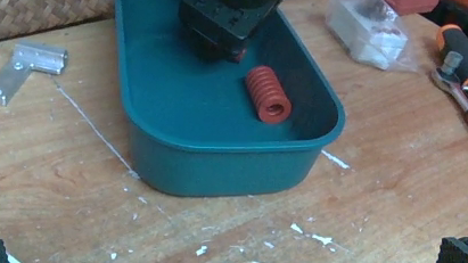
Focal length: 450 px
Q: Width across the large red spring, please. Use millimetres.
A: 29
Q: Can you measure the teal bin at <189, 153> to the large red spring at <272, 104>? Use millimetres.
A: 133
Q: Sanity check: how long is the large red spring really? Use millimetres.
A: 56
